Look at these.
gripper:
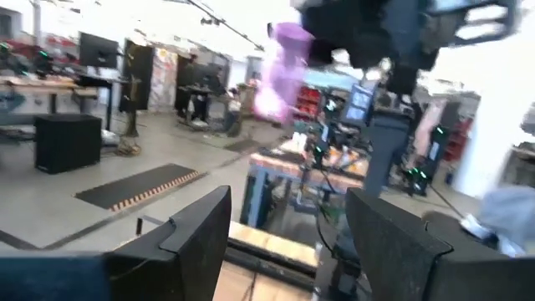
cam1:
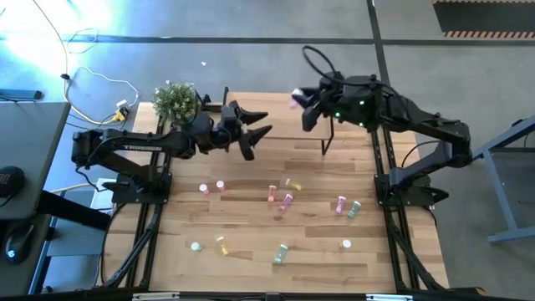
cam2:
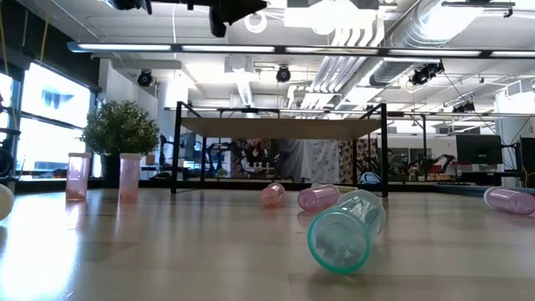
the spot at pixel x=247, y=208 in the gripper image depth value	2.26 m
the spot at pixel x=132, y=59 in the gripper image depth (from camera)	4.43 m
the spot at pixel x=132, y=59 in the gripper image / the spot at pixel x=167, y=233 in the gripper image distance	5.14 m
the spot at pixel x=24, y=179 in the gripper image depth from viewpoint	2.59 m
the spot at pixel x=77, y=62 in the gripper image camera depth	3.50 m
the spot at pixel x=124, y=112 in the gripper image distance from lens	4.86 m
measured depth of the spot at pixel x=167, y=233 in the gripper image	0.07 m
